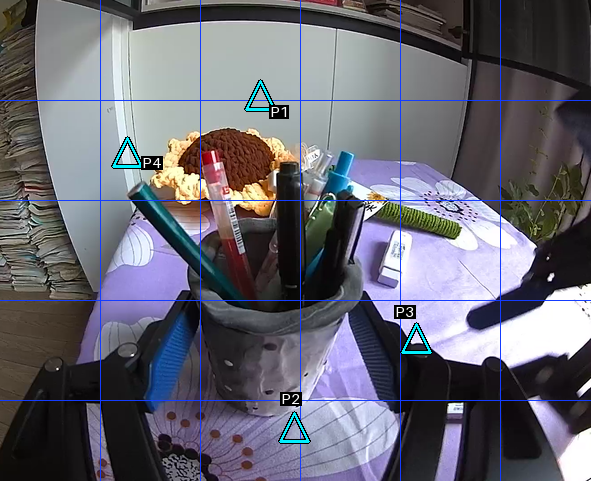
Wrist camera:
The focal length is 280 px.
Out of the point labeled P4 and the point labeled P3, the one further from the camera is the point labeled P4.
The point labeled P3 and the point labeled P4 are 27 in apart.
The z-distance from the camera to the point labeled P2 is 5 in.
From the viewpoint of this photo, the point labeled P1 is 24 in away.
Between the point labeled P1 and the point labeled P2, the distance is 26 in.
